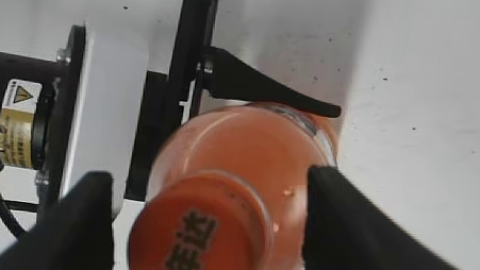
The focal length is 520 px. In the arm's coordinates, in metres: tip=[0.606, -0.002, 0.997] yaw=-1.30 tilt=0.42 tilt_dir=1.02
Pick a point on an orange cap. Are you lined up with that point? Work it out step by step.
Orange cap: at (197, 238)
Spot straight below the gripper: (210, 207)
Error right in the picture ≈ 0.000 m
Error up in the picture ≈ -0.002 m
Picture right, in the arm's axes = (cos(yaw), sin(yaw)) = (cos(-1.30), sin(-1.30)) = (0.267, -0.964)
Picture up, in the arm's axes = (-sin(yaw), cos(yaw)) = (0.964, 0.267)
Move = error right × picture right + error up × picture up = 0.000 × (0.267, -0.964) + (-0.002) × (0.964, 0.267) = (-0.002, -0.001) m
New position = tip + move = (0.606, -0.002) + (-0.002, -0.001) = (0.604, -0.003) m
Distance to move = √((-0.002)² + (-0.001)²) = 0.002 m
Lined up (within 0.02 m)? 0.002 < 0.02, so yes
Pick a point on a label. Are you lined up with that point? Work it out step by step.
Label: at (22, 95)
Spot straight below the gripper: (210, 207)
Error right in the picture ≈ -0.114 m
Error up in the picture ≈ 0.012 m
Picture right, in the arm's axes = (cos(yaw), sin(yaw)) = (cos(-1.30), sin(-1.30)) = (0.267, -0.964)
Picture up, in the arm's axes = (-sin(yaw), cos(yaw)) = (0.964, 0.267)
Move = error right × picture right + error up × picture up = -0.114 × (0.267, -0.964) + 0.012 × (0.964, 0.267) = (-0.019, 0.113) m
New position = tip + move = (0.606, -0.002) + (-0.019, 0.113) = (0.587, 0.111) m
Distance to move = √((-0.019)² + 0.113²) = 0.115 m
Lined up (within 0.02 m)? 0.115 ≥ 0.02, so no
